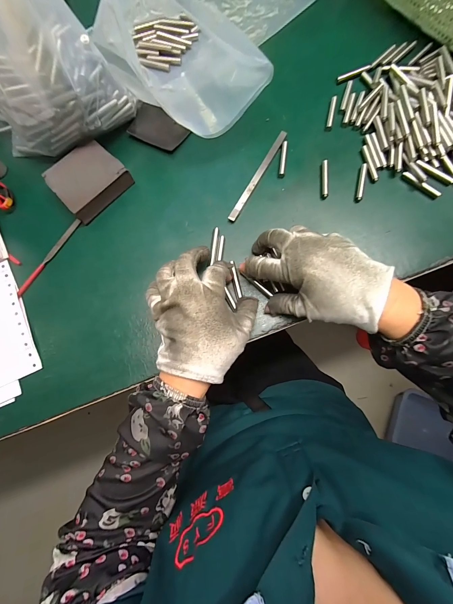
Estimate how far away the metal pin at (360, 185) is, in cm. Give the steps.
Edges: (364, 163), (357, 202)
Real size ≈ 4.9 cm
Size in the image = √((364 - 357)² + (202 - 163)²) = 40 px
Focal length ≈ 260 px
Distance from the camera = focal length · real size / size in the image = 260 · 4.9 / 40 = 31.9 cm
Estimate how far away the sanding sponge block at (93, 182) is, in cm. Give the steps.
Edges: (64, 205), (116, 158)
Real size ≈ 8.6 cm
Size in the image = √((116 - 64)² + (205 - 158)²) = 70 px
Distance from the camera = focal length · real size / size in the image = 260 · 8.6 / 70 = 31.9 cm
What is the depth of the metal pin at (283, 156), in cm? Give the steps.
Edges: (285, 140), (280, 178)
Real size ≈ 4.8 cm
Size in the image = √((285 - 280)² + (178 - 140)²) = 38 px
Distance from the camera = focal length · real size / size in the image = 260 · 4.8 / 38 = 32.8 cm
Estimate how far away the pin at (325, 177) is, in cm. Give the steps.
Edges: (324, 159), (324, 199)
Real size ≈ 4.9 cm
Size in the image = 199 - 159 = 40 px
Distance from the camera = focal length · real size / size in the image = 260 · 4.9 / 40 = 31.9 cm
